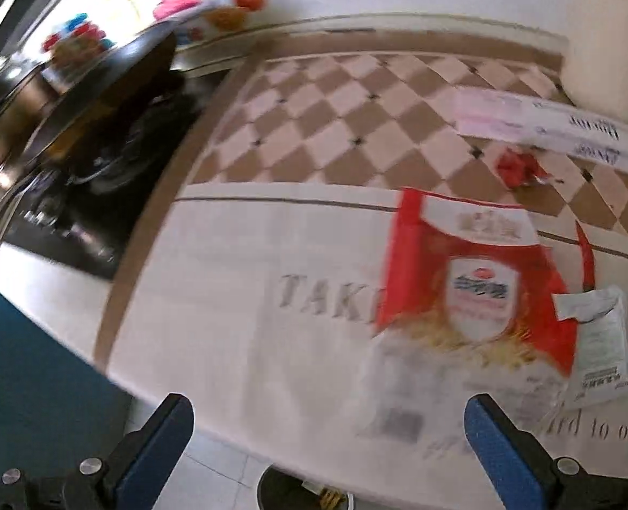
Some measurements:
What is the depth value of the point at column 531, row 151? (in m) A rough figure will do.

0.26 m

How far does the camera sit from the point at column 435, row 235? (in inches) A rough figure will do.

10 in

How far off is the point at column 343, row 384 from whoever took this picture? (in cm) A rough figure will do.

21 cm

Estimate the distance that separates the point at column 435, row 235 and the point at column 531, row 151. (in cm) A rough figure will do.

15 cm

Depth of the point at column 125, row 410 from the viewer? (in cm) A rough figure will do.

107 cm

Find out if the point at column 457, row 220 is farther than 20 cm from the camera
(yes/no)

yes

